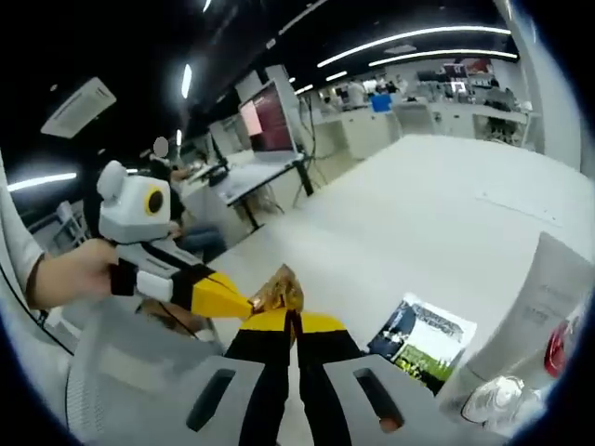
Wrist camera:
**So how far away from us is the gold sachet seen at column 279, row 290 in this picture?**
~13.8 cm.

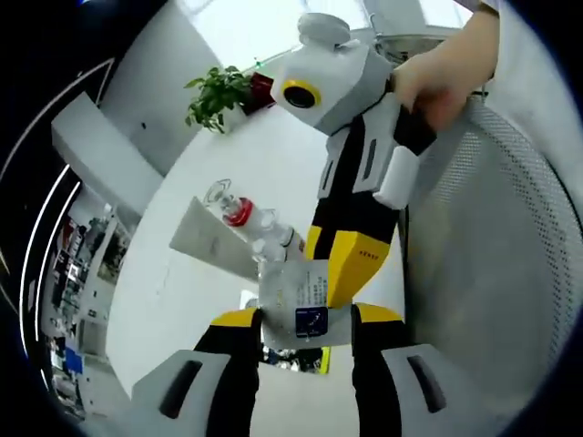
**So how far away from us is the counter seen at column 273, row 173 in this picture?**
~47.9 cm.

